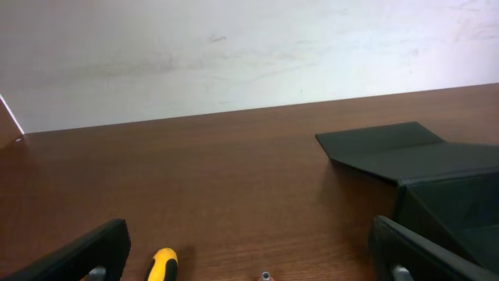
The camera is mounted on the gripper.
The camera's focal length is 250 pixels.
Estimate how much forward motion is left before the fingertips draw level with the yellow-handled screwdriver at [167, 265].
About 3.7 inches.
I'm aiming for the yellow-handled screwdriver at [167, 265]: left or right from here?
Left for the yellow-handled screwdriver at [167, 265].
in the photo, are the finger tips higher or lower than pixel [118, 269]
In the photo, the finger tips appear higher than pixel [118, 269].
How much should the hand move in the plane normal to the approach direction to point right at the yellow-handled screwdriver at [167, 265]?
You'd move 3.1 inches to the left and 5.6 inches down.
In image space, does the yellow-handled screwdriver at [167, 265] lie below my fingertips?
Yes.
